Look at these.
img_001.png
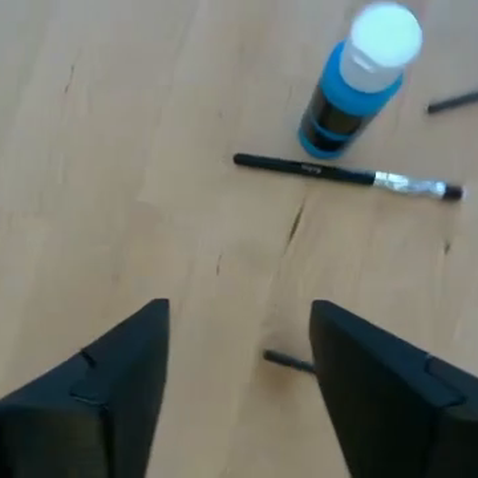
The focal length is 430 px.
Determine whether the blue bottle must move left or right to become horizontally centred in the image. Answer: left
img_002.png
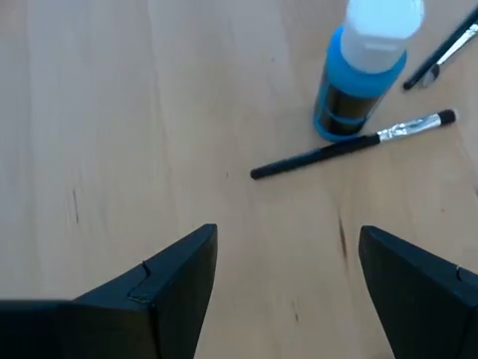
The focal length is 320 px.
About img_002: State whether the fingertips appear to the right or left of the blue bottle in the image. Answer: left
